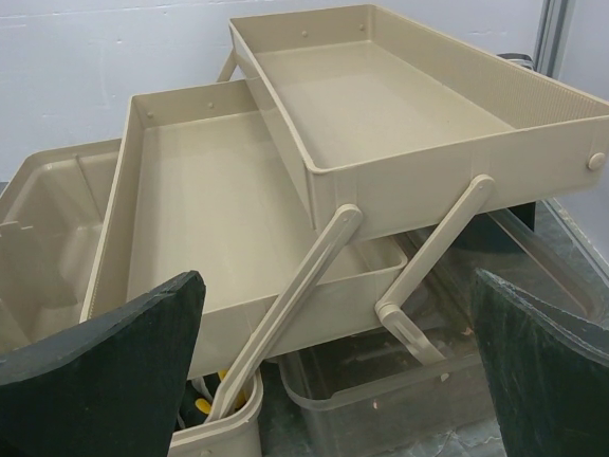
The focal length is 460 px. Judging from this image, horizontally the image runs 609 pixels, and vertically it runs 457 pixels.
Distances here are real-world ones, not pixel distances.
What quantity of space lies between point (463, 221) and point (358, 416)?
0.434 feet

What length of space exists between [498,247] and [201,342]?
35.7 cm

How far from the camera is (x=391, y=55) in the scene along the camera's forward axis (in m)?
0.472

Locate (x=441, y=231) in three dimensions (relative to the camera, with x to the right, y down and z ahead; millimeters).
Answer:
(69, 1, 224)

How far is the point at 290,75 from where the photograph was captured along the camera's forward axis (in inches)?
17.77

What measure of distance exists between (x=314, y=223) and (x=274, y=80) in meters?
0.267

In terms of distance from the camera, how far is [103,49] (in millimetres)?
639

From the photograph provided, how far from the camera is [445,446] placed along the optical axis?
321 millimetres

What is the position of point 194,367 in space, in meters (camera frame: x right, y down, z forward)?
(-0.057, 0.072, 0.241)

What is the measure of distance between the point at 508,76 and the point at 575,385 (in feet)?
0.891

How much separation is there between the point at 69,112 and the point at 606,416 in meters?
0.758

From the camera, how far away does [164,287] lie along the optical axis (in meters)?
0.129

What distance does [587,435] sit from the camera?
7.5cm

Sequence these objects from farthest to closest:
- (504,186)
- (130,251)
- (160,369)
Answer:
(130,251) → (504,186) → (160,369)

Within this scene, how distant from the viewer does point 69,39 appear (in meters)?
0.633

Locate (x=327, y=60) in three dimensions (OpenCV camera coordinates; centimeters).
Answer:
(2.5, -17.7, 48.0)

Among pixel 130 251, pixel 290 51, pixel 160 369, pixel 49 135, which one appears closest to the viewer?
pixel 160 369

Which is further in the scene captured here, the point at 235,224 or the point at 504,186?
the point at 235,224

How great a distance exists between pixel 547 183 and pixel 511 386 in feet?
0.507

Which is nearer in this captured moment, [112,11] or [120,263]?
[120,263]

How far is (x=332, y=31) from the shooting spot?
518 mm

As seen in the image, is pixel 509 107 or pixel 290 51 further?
pixel 290 51

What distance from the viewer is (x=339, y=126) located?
0.345 meters
